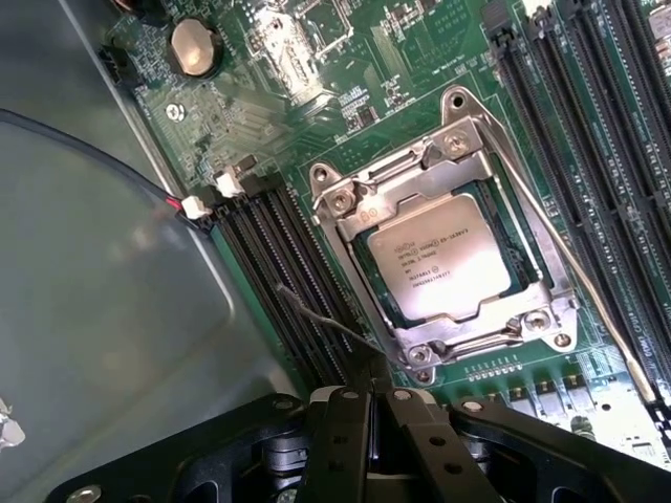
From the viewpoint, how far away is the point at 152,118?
183 mm

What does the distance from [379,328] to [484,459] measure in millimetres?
82

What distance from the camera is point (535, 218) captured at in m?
0.141

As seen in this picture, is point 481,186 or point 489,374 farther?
point 489,374

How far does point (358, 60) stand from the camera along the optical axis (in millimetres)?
146

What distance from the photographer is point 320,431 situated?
91mm

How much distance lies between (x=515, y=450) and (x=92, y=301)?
132 mm

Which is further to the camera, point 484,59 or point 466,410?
point 484,59

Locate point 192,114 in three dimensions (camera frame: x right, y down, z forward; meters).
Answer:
(-0.061, -0.061, 0.176)

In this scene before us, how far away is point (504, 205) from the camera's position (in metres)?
0.142

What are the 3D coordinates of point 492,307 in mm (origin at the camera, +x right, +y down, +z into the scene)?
(58, 19, 151)

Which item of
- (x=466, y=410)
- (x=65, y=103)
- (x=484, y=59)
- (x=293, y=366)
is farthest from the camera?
(x=293, y=366)

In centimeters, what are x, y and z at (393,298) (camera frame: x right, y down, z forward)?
(2.4, 1.7, 16.5)

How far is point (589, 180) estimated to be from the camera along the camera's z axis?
13.2 cm

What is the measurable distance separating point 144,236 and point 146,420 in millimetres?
70

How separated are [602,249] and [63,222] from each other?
18.1 centimetres

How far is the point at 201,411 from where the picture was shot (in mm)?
157

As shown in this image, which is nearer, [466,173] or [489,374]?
[466,173]

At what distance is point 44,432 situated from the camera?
4.37 inches

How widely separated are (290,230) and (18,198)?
93mm

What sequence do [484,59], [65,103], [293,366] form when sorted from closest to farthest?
[484,59], [65,103], [293,366]

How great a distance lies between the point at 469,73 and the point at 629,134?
52mm

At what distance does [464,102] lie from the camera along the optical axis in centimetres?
13.9
